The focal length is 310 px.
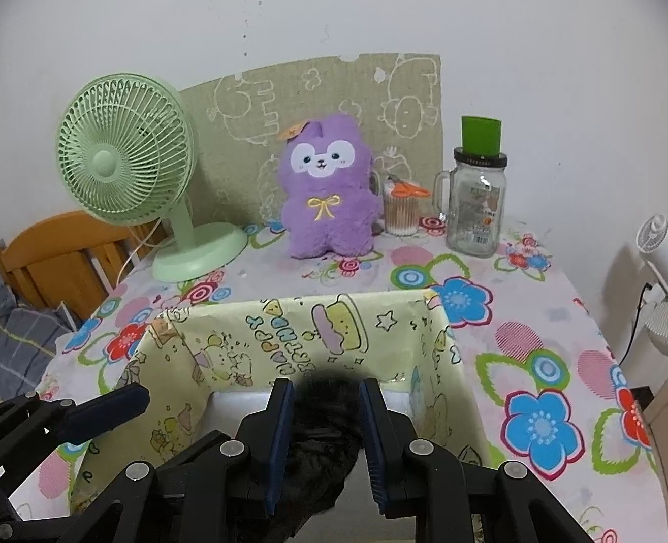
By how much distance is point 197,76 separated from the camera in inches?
17.09

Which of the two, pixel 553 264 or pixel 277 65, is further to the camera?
pixel 277 65

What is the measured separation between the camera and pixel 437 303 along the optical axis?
18.1 centimetres

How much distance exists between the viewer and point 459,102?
0.423 m

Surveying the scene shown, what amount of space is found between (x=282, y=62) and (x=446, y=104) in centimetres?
26.7

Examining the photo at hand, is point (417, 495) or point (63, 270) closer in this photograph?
point (417, 495)

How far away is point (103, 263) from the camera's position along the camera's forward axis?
64.3 cm

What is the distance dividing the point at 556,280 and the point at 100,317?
2.184 ft

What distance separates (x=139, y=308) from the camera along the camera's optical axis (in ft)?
1.285

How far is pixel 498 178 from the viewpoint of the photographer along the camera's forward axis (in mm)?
348

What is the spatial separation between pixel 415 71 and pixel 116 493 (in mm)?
547

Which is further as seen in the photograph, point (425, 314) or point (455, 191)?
point (455, 191)

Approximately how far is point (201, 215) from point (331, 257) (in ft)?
1.035

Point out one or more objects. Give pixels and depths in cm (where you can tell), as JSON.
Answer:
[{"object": "dark furry toy", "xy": [322, 434]}, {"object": "box", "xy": [307, 338], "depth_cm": 20.6}, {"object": "jar", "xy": [476, 204], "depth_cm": 36.9}]

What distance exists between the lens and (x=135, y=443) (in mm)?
139

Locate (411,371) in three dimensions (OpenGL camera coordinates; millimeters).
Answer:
(57, -72, -215)

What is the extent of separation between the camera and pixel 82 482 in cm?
9.0

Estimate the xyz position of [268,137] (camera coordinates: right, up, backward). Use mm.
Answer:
(-109, 232, -494)
